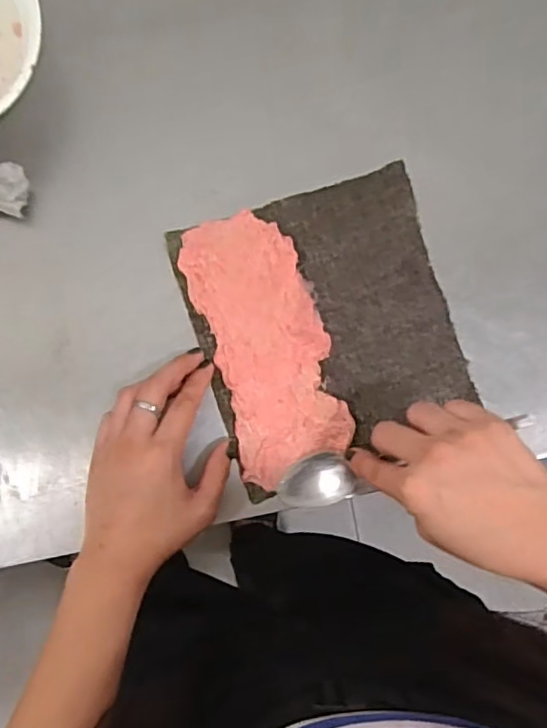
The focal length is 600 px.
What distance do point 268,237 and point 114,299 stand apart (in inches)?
4.62

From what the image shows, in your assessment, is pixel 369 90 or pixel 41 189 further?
pixel 369 90

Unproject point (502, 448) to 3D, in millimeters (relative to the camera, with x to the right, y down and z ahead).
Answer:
(122, 47, 321)

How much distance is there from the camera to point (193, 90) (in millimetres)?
469

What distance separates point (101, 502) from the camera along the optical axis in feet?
1.234

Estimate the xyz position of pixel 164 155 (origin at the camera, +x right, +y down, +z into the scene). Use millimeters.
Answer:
(-79, -145, 456)

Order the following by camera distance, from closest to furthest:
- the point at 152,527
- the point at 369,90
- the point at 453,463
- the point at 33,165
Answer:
the point at 453,463, the point at 152,527, the point at 33,165, the point at 369,90

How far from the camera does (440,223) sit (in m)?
0.464

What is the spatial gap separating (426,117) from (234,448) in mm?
278

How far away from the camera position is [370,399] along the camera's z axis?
437 mm

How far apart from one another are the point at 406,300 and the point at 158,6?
0.900ft

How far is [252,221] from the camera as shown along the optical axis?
0.442 meters

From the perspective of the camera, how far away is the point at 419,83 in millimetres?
481

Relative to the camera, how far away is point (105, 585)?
1.118 feet

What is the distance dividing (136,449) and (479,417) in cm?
20.5

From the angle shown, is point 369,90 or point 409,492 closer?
point 409,492

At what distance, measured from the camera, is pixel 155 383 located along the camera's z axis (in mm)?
393

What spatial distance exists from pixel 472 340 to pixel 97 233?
11.04 inches

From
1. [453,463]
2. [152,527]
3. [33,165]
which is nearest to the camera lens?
[453,463]

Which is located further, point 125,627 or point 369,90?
point 369,90

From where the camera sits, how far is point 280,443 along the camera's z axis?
421 millimetres

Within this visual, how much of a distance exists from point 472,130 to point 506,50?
0.213ft

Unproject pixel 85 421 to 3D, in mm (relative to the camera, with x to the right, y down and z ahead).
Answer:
(-133, 42, 414)
